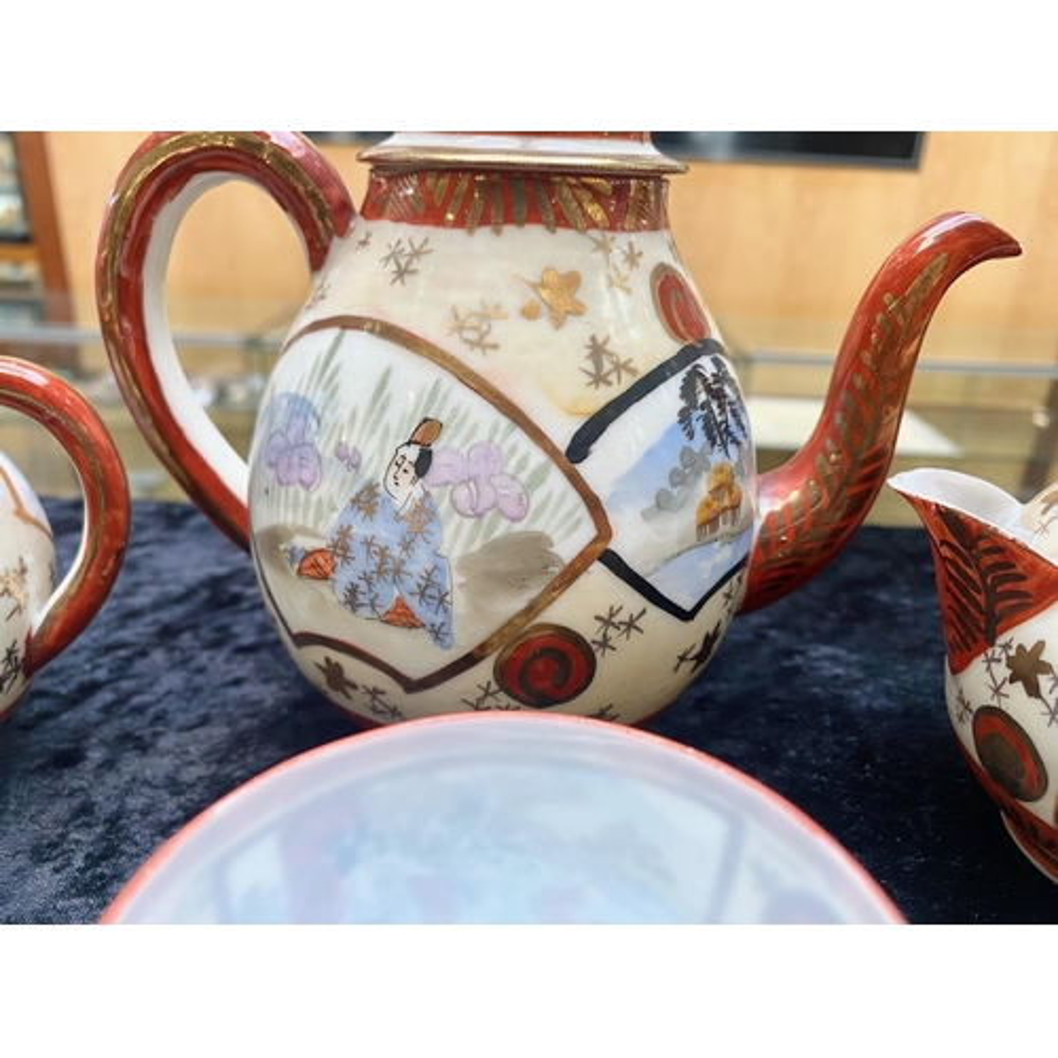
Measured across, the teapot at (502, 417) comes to 17 centimetres.
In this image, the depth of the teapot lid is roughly 31 centimetres.
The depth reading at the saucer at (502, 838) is 26 centimetres.
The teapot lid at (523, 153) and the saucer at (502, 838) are 14 centimetres apart.
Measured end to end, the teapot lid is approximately 7 centimetres.
